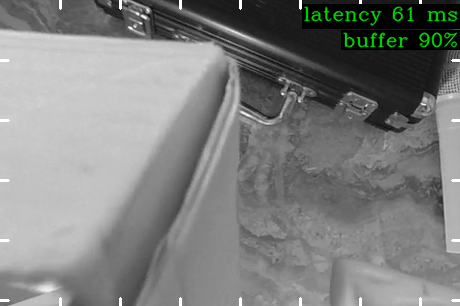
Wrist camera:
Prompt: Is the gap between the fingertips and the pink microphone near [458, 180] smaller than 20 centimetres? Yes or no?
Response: No

